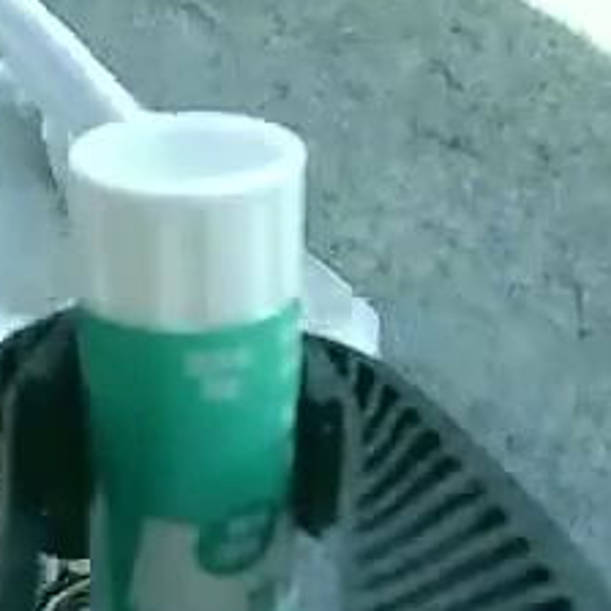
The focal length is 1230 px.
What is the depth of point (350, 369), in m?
0.124
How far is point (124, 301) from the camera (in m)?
0.113
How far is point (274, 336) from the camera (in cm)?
11.4
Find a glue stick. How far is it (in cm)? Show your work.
Position in the image: (189, 290)
Endpoints: (94, 444), (293, 444)
Apparent size = 293 − 94 = 199 px
Actual size ≈ 1.9 cm
Distance from the camera = focal length × actual size / apparent size = 1230 × 1.9 / 199 = 11.7 cm
